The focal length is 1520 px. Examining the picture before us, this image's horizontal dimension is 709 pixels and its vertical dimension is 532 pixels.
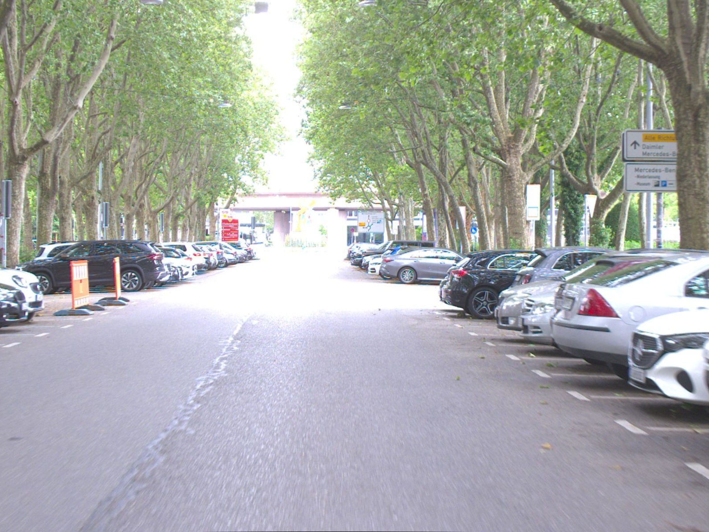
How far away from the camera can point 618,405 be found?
14536 mm

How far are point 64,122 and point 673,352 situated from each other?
158ft

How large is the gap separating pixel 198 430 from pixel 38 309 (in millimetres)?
14418

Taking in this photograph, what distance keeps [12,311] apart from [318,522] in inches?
710

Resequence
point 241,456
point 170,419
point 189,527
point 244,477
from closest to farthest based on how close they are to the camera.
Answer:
point 189,527 → point 244,477 → point 241,456 → point 170,419

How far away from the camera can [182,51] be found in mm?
55348

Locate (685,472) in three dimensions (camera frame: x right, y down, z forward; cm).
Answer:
(221, 137, 1017)

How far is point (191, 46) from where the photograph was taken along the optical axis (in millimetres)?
55573

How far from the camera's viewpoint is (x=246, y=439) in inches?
450

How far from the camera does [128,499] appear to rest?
862 cm

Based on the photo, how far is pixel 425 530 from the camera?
7.90 meters

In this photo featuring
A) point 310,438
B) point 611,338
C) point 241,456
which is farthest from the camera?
point 611,338

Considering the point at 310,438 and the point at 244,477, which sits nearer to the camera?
the point at 244,477

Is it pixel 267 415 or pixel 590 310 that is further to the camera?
pixel 590 310

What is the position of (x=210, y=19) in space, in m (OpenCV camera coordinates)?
(-4.84, -8.24, 50.90)

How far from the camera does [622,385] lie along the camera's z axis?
1679 cm

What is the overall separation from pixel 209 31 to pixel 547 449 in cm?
4101

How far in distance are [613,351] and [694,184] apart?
52.7ft

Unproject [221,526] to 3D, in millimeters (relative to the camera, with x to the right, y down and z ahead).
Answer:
(-686, 1333, 7820)

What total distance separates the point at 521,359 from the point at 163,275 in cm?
2861

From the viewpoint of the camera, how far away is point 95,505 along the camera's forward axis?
840 cm

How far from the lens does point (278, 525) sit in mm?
7867

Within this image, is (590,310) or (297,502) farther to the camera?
(590,310)
